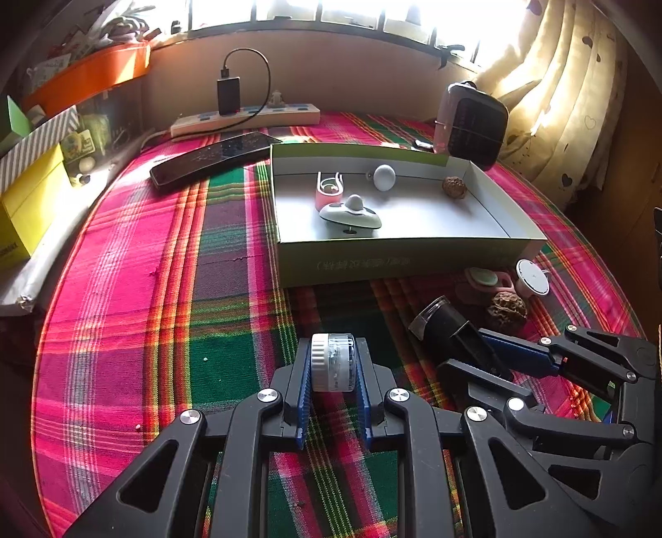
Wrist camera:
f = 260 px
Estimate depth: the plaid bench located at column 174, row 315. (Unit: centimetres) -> Depth: 13.1 centimetres.
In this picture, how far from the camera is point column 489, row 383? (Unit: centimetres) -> Somewhere near 9.2 centimetres.
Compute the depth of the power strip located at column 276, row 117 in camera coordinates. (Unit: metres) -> Roughly 0.347 metres from the viewpoint.
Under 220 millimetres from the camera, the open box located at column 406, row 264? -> yes
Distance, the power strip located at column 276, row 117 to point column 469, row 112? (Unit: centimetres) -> Best guess: 30.0 centimetres.
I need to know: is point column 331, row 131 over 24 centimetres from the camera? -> yes
